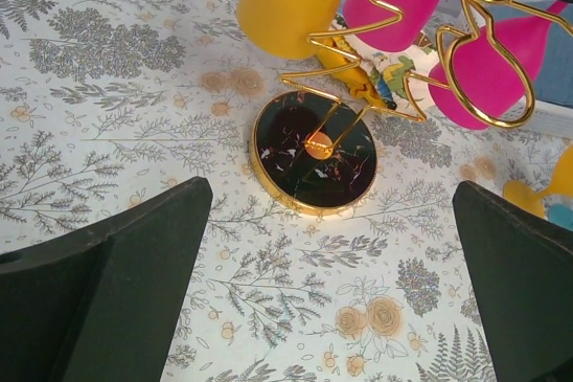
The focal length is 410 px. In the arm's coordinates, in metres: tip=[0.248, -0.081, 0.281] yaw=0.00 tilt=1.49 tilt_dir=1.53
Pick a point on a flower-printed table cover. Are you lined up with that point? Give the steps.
Flower-printed table cover: pixel (136, 88)
Where the gripper would land if lowered straight down: (208, 319)
Offset right in the picture ≈ -0.115 m
Offset up in the picture ≈ 0.225 m
Picture right, in the arm's axes = (cos(yaw), sin(yaw)) = (cos(0.00), sin(0.00)) = (1.000, 0.000)
Picture up, in the arm's axes = (-sin(yaw), cos(yaw)) = (0.000, 1.000)
Move = offset right * picture right + offset up * picture up = -0.115 * (1.000, 0.000) + 0.225 * (0.000, 1.000) = (-0.115, 0.225) m
New position = tip + move = (0.248, -0.081) + (-0.115, 0.225) = (0.133, 0.144) m
Distance to move = sqrt((-0.115)^2 + 0.225^2) = 0.253 m
Lined up (within 0.02 m)? 0.253 >= 0.02, so no
